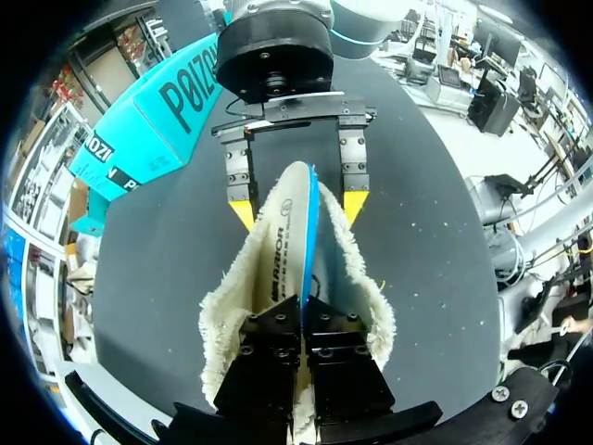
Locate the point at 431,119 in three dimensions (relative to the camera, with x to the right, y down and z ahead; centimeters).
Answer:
(109.5, -91.6, 119.8)

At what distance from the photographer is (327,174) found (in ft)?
0.723

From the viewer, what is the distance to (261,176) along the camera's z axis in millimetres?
233

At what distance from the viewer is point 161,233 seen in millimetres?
227

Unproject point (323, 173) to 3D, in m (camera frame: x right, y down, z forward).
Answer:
(0.026, -0.062, 0.221)

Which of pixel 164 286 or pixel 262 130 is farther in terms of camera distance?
pixel 164 286

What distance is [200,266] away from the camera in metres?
0.199

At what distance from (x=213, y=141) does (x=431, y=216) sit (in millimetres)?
335

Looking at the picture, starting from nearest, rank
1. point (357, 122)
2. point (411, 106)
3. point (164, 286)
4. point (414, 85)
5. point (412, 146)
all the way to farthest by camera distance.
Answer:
point (357, 122), point (164, 286), point (412, 146), point (411, 106), point (414, 85)

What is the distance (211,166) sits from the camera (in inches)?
10.16

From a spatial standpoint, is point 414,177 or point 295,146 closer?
point 414,177

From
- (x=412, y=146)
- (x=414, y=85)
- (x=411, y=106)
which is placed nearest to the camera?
(x=412, y=146)

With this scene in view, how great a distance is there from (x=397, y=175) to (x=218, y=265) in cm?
22.9

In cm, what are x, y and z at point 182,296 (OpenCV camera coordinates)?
(-14.0, 8.0, 18.8)

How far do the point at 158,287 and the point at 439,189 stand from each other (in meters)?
0.374

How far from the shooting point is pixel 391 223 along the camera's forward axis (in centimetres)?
18.6

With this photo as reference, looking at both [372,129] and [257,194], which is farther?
[372,129]

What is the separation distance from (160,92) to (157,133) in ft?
0.225

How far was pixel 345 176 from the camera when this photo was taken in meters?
0.141

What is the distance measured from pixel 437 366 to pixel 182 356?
275 millimetres

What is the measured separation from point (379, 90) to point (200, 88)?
1.153 feet

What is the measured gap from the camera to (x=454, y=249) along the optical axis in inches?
6.43

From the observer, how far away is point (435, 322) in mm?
141
